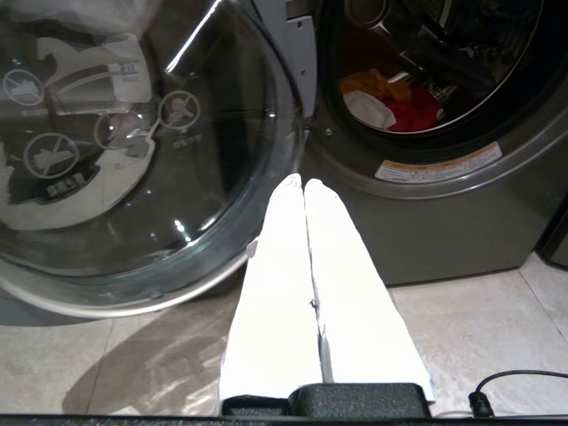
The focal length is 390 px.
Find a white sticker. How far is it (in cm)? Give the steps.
Location: (394, 172)
Edge pixels: (376, 176), (502, 155)
Size in the image = sqrt((502 - 376)**2 + (176 - 155)**2) = 128 px
True size ~ 24.4 cm
Distance from the camera = focal length * true size / size in the image = 390 * 24.4 / 128 = 74.3 cm
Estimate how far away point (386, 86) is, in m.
1.01
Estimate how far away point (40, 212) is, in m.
0.43
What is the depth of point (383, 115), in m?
0.82
